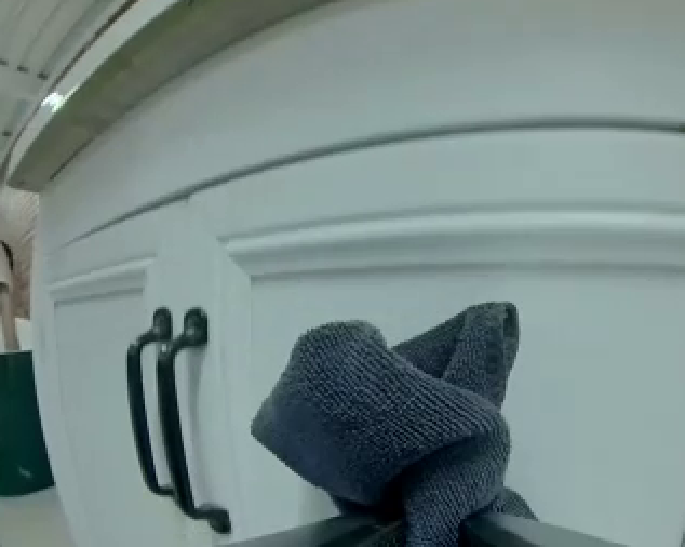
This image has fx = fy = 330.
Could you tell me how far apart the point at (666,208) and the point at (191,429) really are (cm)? ~24.3 cm
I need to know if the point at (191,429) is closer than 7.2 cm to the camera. no
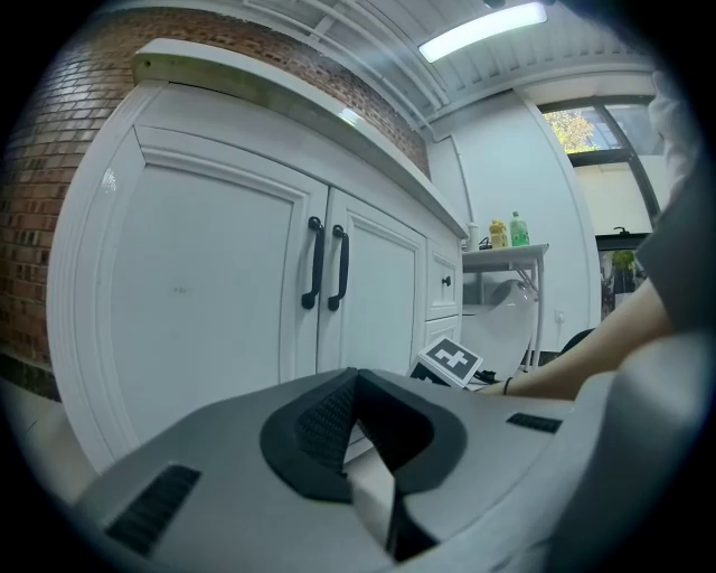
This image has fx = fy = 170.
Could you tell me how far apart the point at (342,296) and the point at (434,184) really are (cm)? ~213.0 cm
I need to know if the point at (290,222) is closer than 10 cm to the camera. no
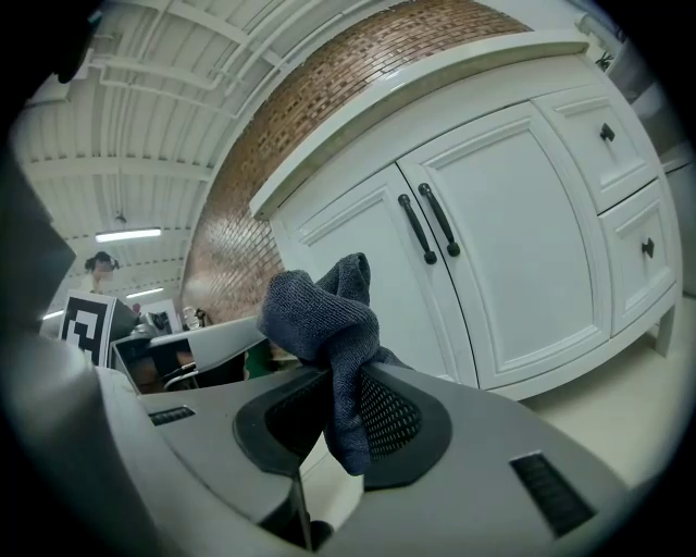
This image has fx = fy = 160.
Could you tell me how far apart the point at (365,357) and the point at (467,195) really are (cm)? ~27.6 cm
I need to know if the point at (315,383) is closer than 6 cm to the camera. no
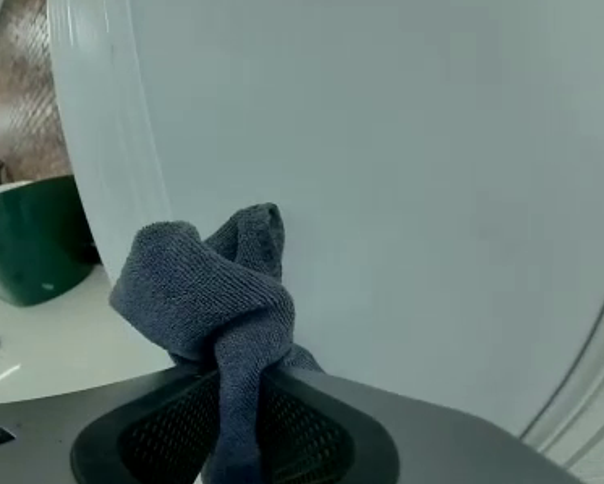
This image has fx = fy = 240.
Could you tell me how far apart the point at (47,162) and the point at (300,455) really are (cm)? ~191.8 cm
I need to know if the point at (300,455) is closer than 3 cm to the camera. no
